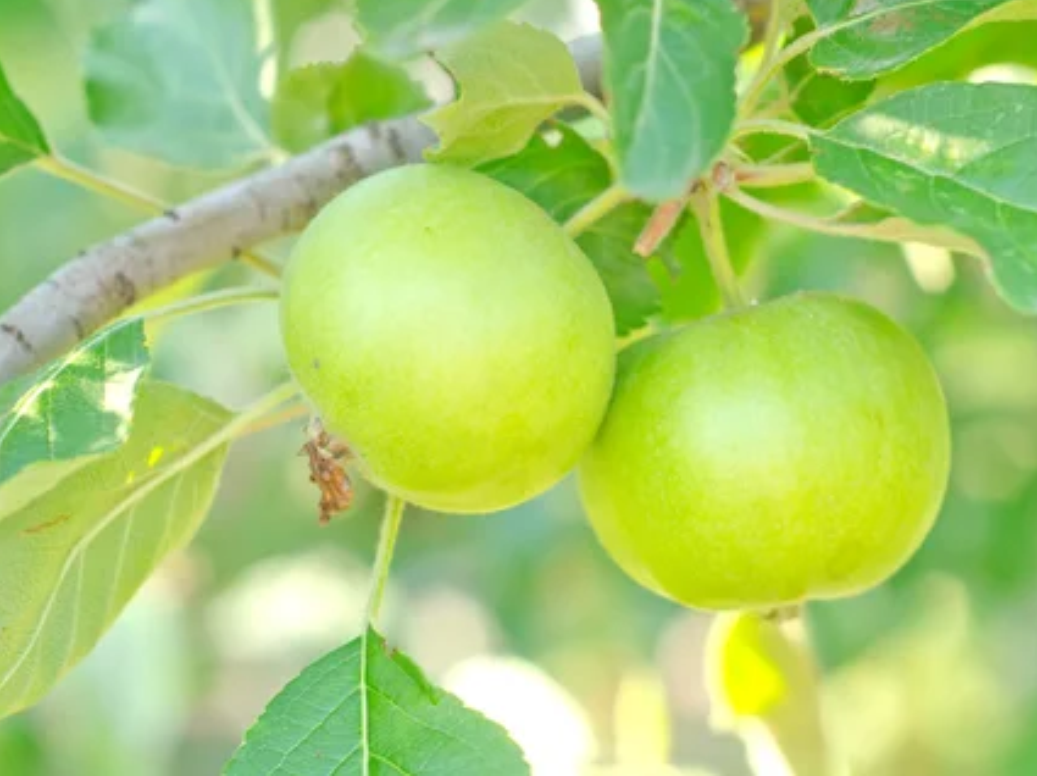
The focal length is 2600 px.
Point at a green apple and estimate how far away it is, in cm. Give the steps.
Location: (772, 457)
Opposite edges: (586, 511), (943, 403)
Span in pixels = √((943 − 586)² + (511 − 403)²) = 373 px
Real span ≈ 6.7 cm
Distance = focal length × real span / span in pixels = 2600 × 6.7 / 373 = 46.7 cm
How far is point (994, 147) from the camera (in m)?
0.432
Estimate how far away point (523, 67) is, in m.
0.467
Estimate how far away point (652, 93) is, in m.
0.405
